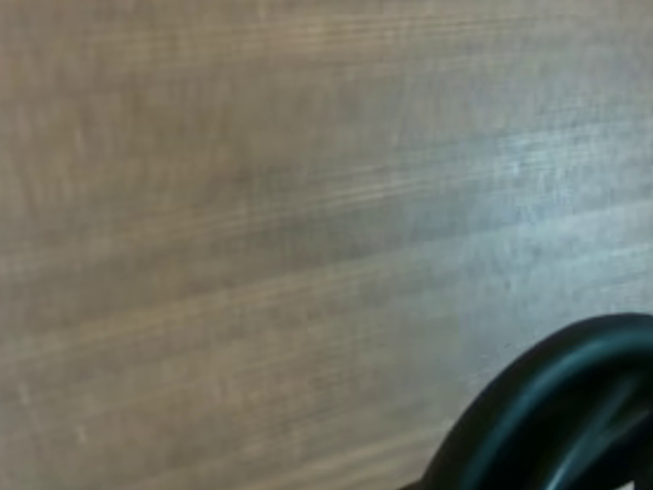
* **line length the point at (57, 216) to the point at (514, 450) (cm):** 13
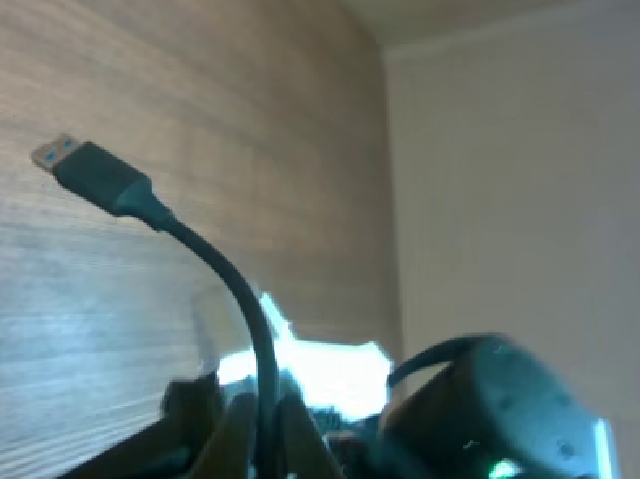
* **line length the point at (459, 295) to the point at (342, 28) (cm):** 46
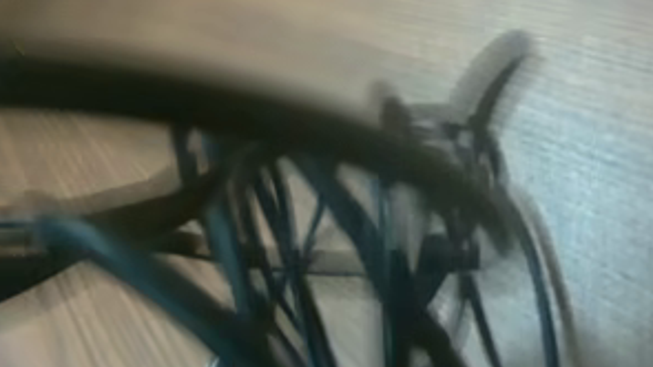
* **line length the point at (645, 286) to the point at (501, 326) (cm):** 5
